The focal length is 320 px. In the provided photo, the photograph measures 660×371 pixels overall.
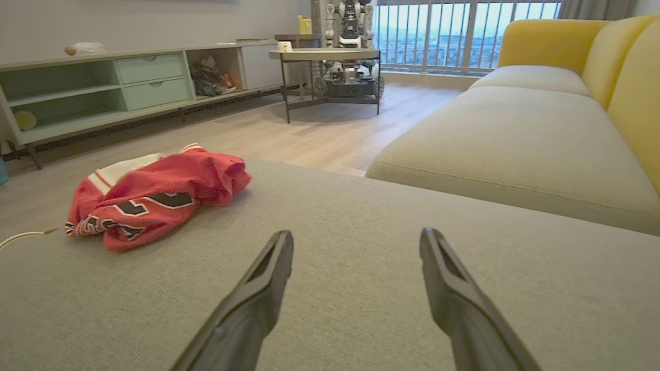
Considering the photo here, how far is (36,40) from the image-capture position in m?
1.906

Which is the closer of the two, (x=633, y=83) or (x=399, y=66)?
(x=633, y=83)

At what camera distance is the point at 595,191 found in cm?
52.0

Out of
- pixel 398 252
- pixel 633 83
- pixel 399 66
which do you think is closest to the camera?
pixel 398 252

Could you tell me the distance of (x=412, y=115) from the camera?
99.74 inches

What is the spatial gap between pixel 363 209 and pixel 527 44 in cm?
275.5

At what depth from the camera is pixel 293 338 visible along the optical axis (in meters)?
0.236

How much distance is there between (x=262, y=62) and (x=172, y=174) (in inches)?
103.83

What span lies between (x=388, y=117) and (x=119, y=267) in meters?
2.358

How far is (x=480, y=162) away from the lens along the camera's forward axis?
0.625 metres

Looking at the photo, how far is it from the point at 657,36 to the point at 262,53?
2.537 metres

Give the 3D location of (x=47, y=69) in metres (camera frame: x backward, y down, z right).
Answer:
(-1.799, -0.626, -1.517)

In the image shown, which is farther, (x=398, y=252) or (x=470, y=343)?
(x=398, y=252)

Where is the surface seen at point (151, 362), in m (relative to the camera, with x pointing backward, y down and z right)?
(-0.234, 0.134, -0.135)

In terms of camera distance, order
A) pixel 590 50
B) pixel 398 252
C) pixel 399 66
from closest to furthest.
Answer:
pixel 398 252
pixel 590 50
pixel 399 66

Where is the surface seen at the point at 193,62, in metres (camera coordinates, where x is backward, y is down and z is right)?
(-2.662, -0.970, -1.074)

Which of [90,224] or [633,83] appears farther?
[633,83]

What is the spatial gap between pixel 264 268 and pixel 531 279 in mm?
273

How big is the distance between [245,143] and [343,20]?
1678mm

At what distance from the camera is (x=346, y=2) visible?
2872 millimetres

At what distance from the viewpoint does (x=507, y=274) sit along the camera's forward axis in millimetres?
275

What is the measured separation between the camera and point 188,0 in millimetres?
2583

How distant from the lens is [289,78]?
10.538 ft
